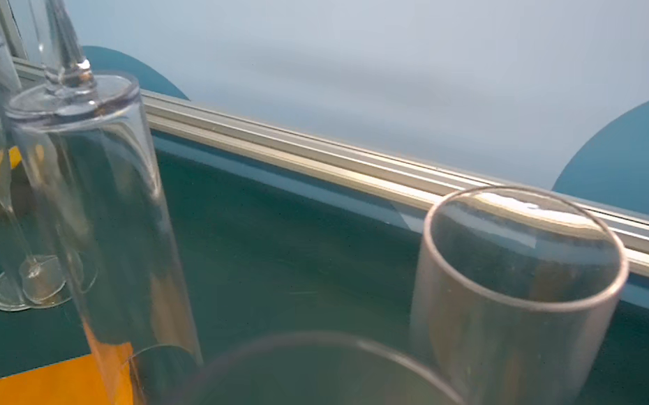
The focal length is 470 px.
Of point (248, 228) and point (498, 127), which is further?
point (248, 228)

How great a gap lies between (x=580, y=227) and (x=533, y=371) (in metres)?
0.04

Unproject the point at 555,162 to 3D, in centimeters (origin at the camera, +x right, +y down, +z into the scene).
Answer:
(19.0, -3.1, 40.3)

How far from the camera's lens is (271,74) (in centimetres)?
50.8

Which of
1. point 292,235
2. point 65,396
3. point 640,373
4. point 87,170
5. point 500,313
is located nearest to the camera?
point 500,313

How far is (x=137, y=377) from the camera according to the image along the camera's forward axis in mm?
203

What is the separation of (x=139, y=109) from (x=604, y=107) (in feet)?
1.13

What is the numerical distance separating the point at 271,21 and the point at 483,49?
0.21 m

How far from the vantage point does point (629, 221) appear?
36.8cm

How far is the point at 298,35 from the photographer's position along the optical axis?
0.47 metres

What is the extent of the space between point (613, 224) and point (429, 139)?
16.2 centimetres

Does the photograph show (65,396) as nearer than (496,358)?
No

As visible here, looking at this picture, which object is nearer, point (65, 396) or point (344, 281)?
point (65, 396)

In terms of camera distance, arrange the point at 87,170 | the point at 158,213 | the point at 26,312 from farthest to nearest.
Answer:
the point at 26,312
the point at 158,213
the point at 87,170

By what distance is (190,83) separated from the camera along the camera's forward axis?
1.894 feet

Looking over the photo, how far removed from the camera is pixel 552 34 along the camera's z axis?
0.36 m

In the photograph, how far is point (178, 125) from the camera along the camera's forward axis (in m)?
0.54

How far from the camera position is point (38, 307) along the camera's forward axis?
1.317 feet

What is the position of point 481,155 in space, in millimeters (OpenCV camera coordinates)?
(139, -39, 431)

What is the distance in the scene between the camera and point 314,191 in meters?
0.53

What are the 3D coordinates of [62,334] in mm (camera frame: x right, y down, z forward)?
(-220, 104, 378)

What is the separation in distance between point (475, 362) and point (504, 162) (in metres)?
0.32

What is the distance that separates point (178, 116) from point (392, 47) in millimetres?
255
